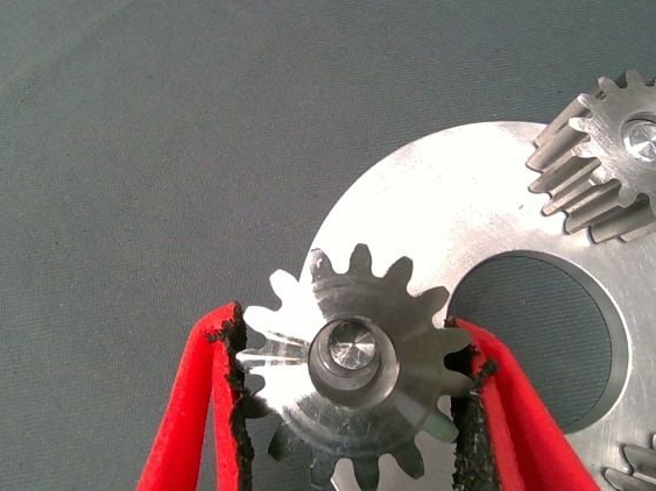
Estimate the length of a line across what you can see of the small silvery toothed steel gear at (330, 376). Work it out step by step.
True span ~ 3.8 cm
Edges: (258, 401), (463, 331)
Span in pixels = sqrt((463 - 258)**2 + (401 - 331)**2) = 217 px
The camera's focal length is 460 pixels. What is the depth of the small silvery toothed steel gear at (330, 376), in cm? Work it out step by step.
Depth = focal length * true span / span in pixels = 460 * 3.8 / 217 = 8.1 cm
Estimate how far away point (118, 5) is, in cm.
16.9
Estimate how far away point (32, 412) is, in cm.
12.8
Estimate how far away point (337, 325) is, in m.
0.077
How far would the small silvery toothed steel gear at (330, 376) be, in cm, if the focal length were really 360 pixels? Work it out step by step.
Depth = focal length * true span / span in pixels = 360 * 3.8 / 217 = 6.3 cm
